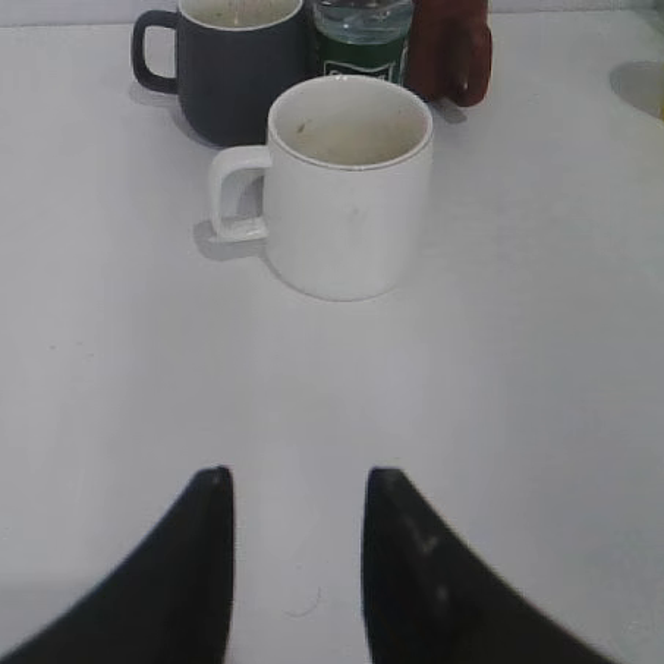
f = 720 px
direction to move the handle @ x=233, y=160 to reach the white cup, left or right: right
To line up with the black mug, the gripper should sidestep left.
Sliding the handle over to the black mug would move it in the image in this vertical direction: up.
